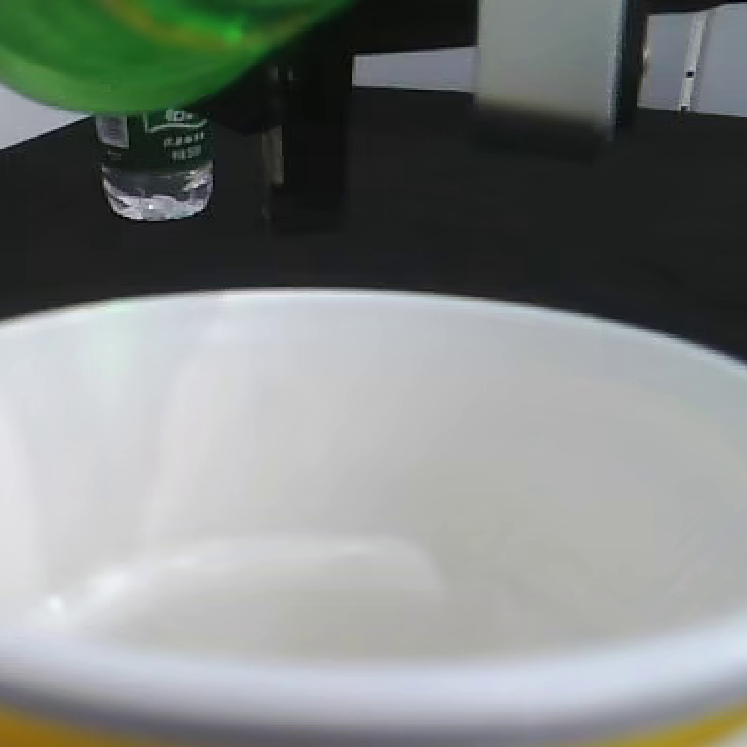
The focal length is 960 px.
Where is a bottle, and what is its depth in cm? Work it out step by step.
Pixel: (157, 151)
Endpoints: (103, 171), (212, 159)
Span in the image = sqrt((212 - 103)^2 + (171 - 159)^2) = 110 px
Real span ≈ 5.4 cm
Distance = focal length * real span / span in the image = 960 * 5.4 / 110 = 47.1 cm
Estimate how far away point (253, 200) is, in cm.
50.8
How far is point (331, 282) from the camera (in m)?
0.41
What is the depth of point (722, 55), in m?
0.67
